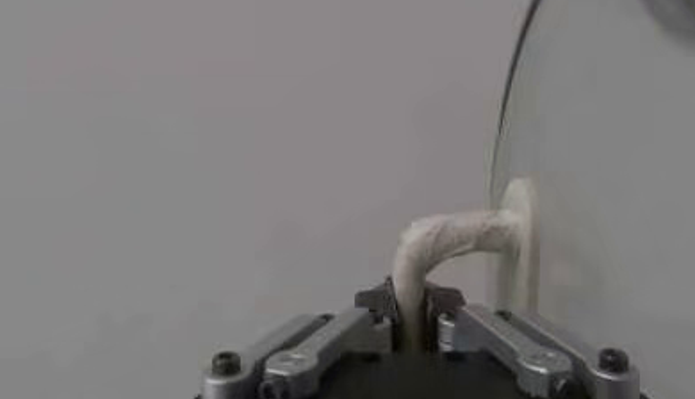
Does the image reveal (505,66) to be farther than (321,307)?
No

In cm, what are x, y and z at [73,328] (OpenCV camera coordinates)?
(-27.9, 13.1, 61.8)

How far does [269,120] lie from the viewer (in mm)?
552

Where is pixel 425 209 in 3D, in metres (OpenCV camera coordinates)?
(0.074, 0.009, 0.561)

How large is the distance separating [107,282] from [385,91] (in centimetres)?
33.6

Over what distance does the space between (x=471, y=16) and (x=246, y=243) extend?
11.88 inches

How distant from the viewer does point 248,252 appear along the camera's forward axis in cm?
58.2

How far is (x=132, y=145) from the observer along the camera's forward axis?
1.861 ft

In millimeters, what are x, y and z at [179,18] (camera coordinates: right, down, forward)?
(-155, -167, 536)

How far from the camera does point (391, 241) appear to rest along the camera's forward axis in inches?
22.43

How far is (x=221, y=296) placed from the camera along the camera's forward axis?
59.5 cm

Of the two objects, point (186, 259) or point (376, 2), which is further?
point (186, 259)

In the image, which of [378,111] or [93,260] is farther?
[93,260]

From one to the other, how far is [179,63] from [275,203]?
6.28 inches

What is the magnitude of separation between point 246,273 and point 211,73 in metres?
0.196

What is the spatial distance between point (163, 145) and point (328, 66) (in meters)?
0.176

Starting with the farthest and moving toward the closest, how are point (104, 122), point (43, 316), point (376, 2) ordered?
point (43, 316) > point (104, 122) > point (376, 2)

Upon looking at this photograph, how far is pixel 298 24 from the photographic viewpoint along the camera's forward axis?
53.0 cm

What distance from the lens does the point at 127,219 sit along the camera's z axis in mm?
585

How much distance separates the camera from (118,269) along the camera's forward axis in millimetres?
598

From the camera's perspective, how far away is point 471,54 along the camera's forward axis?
20.72 inches

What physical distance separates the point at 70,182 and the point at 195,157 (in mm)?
128

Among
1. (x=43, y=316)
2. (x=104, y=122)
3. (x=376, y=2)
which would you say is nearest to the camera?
(x=376, y=2)
